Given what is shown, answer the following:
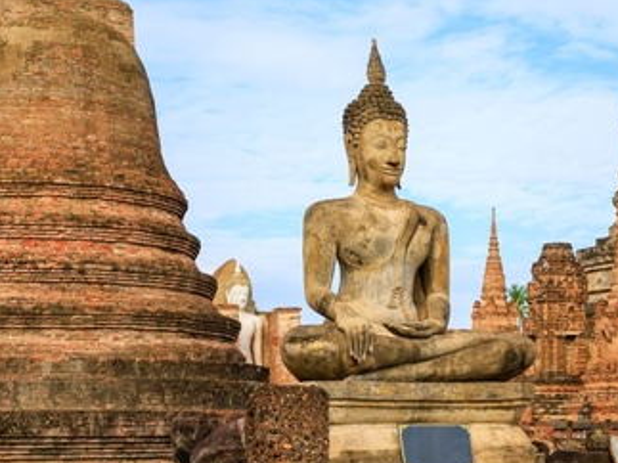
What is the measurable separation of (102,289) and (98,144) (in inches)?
81.9

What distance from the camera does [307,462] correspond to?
8.26 m

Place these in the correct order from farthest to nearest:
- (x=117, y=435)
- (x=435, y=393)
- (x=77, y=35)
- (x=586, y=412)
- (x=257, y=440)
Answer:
(x=586, y=412), (x=77, y=35), (x=117, y=435), (x=435, y=393), (x=257, y=440)

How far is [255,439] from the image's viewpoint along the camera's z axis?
27.3ft

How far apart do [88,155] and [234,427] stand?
8953 millimetres

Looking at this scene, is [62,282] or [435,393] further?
[62,282]

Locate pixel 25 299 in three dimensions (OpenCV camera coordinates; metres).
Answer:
(-3.33, 0.80, 17.78)

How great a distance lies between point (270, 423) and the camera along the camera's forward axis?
8.27 m

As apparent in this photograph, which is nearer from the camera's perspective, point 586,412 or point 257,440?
point 257,440

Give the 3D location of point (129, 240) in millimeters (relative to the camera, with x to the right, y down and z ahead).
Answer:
(-2244, 103, 18737)

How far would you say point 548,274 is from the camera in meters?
40.6

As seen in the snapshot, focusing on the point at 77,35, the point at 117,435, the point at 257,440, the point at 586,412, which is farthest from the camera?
the point at 586,412

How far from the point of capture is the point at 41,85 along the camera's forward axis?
19127 mm

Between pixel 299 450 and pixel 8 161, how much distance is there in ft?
37.1

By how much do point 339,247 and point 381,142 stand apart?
82 centimetres

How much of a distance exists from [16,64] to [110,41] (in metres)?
1.35

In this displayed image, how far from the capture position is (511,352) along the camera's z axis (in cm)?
1016

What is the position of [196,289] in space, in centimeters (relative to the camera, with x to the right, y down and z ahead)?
(-145, 75, 1934)

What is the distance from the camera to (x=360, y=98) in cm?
1073

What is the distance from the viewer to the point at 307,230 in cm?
1054

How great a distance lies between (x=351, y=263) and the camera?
10.5 m

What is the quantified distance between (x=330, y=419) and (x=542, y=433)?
16.2 meters

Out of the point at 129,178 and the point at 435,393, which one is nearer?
the point at 435,393
